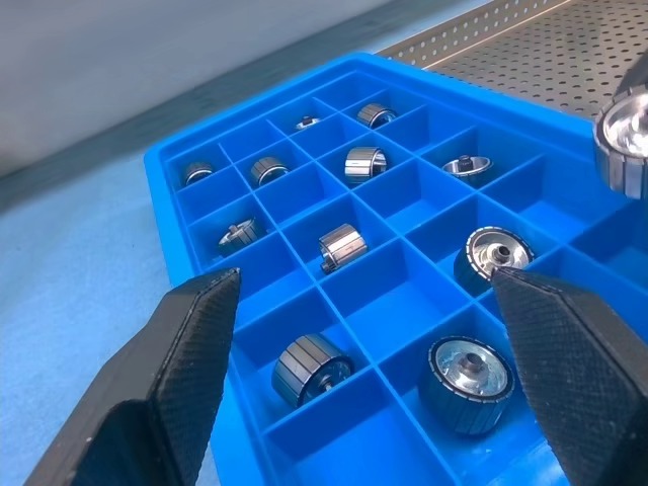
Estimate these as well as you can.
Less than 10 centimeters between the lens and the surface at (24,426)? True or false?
false
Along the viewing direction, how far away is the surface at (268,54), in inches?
about 26.5 inches
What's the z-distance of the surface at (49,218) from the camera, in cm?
about 46.5 centimeters
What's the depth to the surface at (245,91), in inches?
about 22.8 inches
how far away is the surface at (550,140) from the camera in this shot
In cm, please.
about 22.1 centimeters
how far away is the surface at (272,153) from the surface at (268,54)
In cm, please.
about 42.6 centimeters
